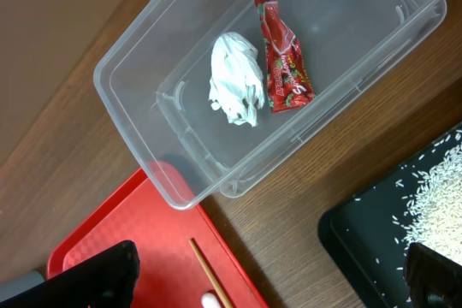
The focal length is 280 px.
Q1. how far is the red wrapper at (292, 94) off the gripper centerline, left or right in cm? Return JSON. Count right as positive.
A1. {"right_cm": 2.1}

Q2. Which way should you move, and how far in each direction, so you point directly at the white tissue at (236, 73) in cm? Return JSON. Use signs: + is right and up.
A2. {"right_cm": -4.1, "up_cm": 2.3}

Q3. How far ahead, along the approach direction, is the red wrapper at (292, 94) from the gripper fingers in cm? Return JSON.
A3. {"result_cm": 22.9}

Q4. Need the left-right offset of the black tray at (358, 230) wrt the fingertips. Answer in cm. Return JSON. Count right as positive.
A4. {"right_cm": 9.5}

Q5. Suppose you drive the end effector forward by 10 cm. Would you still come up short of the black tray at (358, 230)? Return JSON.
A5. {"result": true}

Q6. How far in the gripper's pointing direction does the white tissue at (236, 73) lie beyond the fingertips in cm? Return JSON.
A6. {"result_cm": 25.3}

